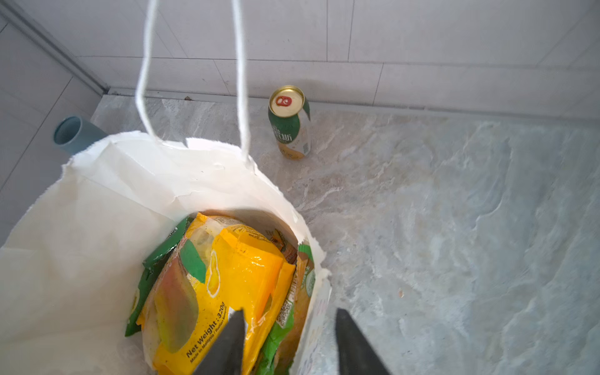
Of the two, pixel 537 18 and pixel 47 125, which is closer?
pixel 537 18

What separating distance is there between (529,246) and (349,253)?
255 millimetres

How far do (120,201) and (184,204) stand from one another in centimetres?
5.4

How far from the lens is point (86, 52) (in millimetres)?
493

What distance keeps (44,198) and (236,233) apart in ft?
0.435

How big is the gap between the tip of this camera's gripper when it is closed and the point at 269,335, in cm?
8.1

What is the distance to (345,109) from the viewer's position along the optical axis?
43.0 cm

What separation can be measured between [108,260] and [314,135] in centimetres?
35.9

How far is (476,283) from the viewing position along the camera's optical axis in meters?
0.303

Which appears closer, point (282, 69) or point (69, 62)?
point (282, 69)

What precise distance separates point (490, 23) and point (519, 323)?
0.376 m

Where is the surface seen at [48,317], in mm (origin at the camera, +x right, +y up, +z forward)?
(-197, -87, 172)

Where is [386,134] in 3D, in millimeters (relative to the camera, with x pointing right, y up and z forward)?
(184, 118, 396)

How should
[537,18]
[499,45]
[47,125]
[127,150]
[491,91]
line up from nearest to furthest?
[127,150] → [537,18] → [499,45] → [491,91] → [47,125]

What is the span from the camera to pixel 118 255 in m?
0.206

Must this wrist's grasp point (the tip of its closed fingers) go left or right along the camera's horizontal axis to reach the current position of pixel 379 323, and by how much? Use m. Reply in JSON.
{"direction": "right", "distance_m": 0.133}

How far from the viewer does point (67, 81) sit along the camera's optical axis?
1.767 ft

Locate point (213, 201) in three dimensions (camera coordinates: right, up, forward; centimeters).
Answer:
(-7.8, 0.0, 21.7)

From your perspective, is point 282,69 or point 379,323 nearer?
point 379,323

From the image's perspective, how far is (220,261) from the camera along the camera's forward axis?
0.181m

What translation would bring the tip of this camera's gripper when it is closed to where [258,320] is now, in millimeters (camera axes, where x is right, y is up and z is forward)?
(-21, -31, 62)

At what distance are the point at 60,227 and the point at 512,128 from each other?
0.608 m

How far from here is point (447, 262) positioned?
31.7 centimetres

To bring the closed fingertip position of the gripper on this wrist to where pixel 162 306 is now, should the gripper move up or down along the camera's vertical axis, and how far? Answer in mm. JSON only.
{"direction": "down", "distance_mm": 41}

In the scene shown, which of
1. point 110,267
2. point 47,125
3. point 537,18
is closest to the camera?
point 110,267

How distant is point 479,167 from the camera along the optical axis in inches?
13.83

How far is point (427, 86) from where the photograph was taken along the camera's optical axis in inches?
14.92
